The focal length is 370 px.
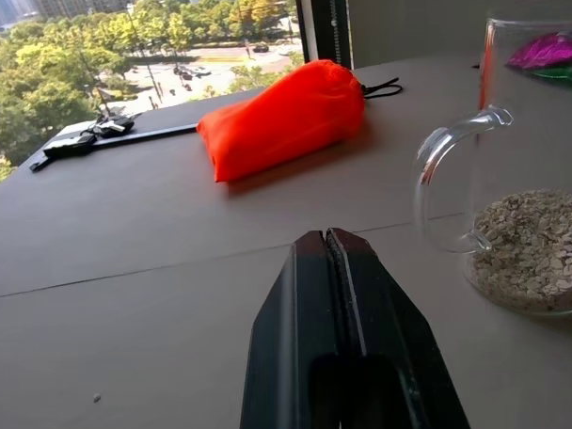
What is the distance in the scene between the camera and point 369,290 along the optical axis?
6.8cm

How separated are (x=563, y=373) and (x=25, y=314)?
1.008 ft

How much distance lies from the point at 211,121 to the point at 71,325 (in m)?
0.235

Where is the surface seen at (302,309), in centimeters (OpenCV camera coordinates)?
(0.3, 1.6, 6.4)

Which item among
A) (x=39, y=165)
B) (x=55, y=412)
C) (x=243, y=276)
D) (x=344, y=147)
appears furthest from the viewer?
(x=39, y=165)

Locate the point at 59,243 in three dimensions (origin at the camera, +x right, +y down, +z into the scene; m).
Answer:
(-0.195, 0.025, 0.323)

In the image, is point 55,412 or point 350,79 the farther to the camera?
point 350,79

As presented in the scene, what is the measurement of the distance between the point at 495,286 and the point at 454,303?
2.1 cm

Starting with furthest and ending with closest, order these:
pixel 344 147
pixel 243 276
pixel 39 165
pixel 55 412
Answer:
pixel 39 165, pixel 344 147, pixel 243 276, pixel 55 412

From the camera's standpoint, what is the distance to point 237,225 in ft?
0.971

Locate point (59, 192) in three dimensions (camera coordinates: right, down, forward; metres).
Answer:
(-0.265, -0.026, 0.438)

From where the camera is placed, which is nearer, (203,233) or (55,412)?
(55,412)

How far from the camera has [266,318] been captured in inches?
2.62

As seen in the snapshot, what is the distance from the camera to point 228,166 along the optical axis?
34.1cm

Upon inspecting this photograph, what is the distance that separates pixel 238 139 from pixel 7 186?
354 millimetres

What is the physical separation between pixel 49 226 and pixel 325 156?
0.911 ft

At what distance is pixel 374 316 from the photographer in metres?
0.063

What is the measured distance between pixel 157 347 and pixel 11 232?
25.5 cm

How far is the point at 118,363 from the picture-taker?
200 millimetres

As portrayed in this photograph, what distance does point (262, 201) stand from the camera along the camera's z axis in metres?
0.324

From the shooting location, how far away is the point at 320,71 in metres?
0.402

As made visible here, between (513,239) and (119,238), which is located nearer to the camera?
(513,239)

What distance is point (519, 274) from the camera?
0.583 ft
